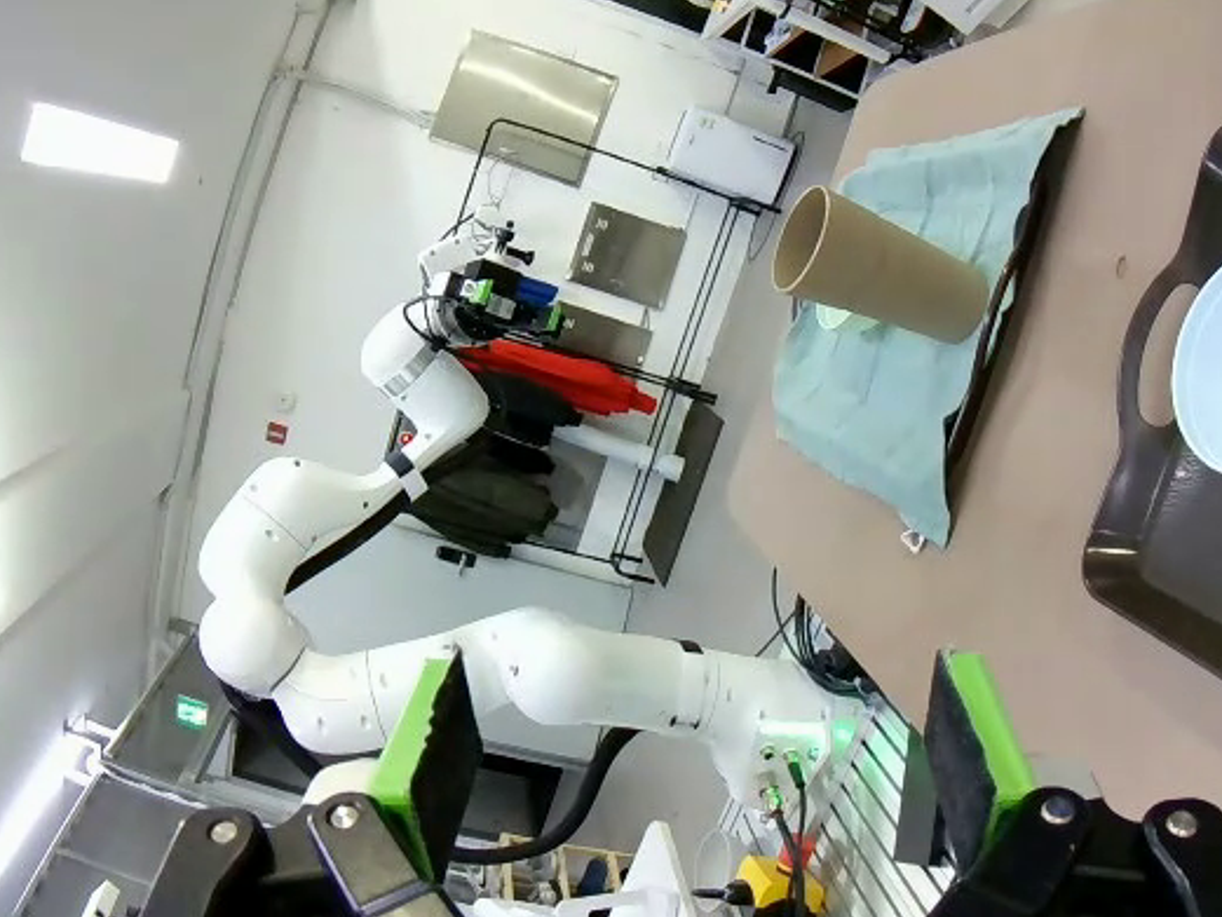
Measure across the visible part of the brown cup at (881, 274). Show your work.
True size ≈ 7.1 cm
Edges: (869, 316), (896, 226)
Size in pixels = √((896 − 869)² + (316 − 226)²) = 94 px
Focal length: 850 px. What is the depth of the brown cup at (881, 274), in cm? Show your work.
Depth = focal length × true size / size in pixels = 850 × 7.1 / 94 = 64.2 cm
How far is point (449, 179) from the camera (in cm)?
378.1
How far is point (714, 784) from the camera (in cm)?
289.0
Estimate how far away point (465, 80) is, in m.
3.676
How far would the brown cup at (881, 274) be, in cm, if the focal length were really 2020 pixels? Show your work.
Depth = focal length × true size / size in pixels = 2020 × 7.1 / 94 = 152.6 cm
